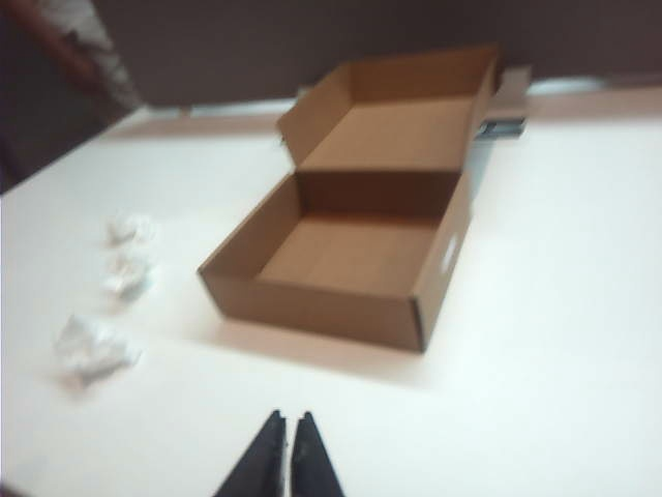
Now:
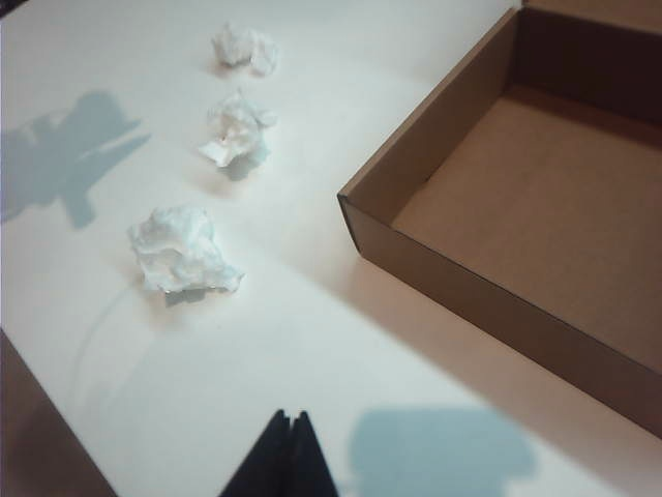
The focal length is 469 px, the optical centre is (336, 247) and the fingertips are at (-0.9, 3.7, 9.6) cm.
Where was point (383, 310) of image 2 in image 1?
[243, 341]
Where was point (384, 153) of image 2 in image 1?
[226, 243]
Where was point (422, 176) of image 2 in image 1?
[257, 265]
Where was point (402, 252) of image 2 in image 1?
[253, 296]
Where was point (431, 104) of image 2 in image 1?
[251, 217]
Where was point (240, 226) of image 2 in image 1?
[136, 326]
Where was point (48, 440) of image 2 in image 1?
out of view
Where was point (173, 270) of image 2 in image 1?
[87, 353]
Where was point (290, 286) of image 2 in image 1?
[177, 349]
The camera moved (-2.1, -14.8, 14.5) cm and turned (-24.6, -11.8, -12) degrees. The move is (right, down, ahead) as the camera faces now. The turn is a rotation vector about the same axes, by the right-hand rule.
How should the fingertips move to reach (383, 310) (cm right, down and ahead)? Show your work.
Match in image 1: (243, 341)
Lens distortion: small
Without the rotation = (243, 341) rotated by (24.6, 11.8, 12) degrees = (345, 126)
Shift in y = 126 - 310 = -184 px
Pixels from centre = 126 - 247 = -121 px
Depth = (focal length × move down - pixels from centre × move ahead) / shift = (469 × (-14.8) - (-121) × 14.5) / (-184) = (-6941.2 - (-1754.5)) / (-184) = -5186.7 / (-184) = 28.2 cm
Right of the camera = (x - centre x) × depth / focal length = (383 - 336) × 28.2 / 469 = 2.8 cm
Down from the camera = (y - centre y) × depth / focal length = (310 - 247) × 28.2 / 469 = 3.8 cm
From the fingertips = (right, down, depth) - fingertips = (2.8, 3.8, 28.2) - (-0.9, 3.7, 9.6) = (3.7, 0.1, 18.6) cm
Would the fingertips close on that exact spot? no
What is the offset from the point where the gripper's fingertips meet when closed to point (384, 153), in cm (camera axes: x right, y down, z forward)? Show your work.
Match in image 1: (226, 243)
Lens distortion: small
Without the rotation = (226, 243) rotated by (24.6, 11.8, 12) degrees = (345, 16)
Shift in y = 16 - 153 = -137 px
Pixels from centre = 16 - 247 = -231 px
Depth = (focal length × move down - pixels from centre × move ahead) / shift = (469 × (-14.8) - (-231) × 14.5) / (-137) = (-6941.2 - (-3349.5)) / (-137) = -3591.7 / (-137) = 26.2 cm
Right of the camera = (x - centre x) × depth / focal length = (384 - 336) × 26.2 / 469 = 2.7 cm
Down from the camera = (y - centre y) × depth / focal length = (153 - 247) × 26.2 / 469 = -5.3 cm
From the fingertips = (right, down, depth) - fingertips = (2.7, -5.3, 26.2) - (-0.9, 3.7, 9.6) = (3.6, -9.0, 16.6) cm
Would the fingertips close on that exact spot? no
